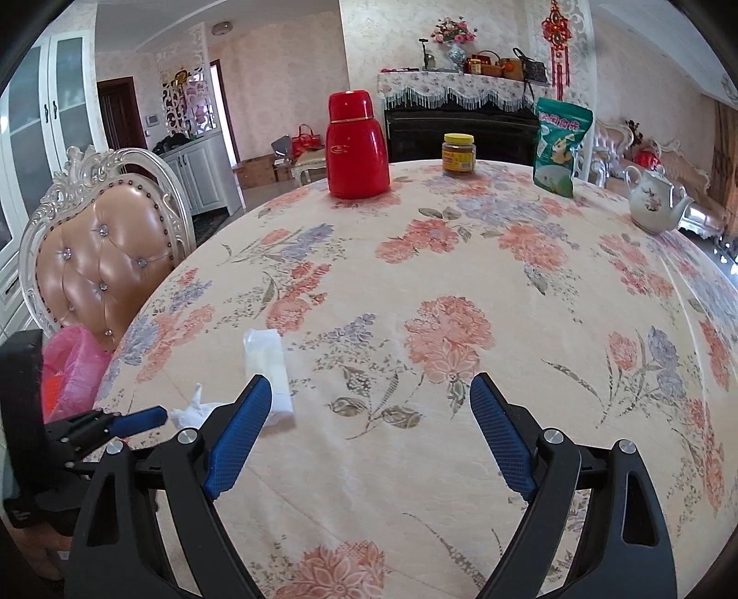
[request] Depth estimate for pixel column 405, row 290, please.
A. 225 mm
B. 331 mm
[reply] B
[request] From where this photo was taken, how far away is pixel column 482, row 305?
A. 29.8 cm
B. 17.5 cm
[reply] A
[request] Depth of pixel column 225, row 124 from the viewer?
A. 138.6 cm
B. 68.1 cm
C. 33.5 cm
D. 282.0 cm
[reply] D
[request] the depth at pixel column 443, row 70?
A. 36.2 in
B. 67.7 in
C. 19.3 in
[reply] B
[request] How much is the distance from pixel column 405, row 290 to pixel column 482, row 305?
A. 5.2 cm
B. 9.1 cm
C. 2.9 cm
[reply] B
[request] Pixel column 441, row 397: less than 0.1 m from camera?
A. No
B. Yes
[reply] A
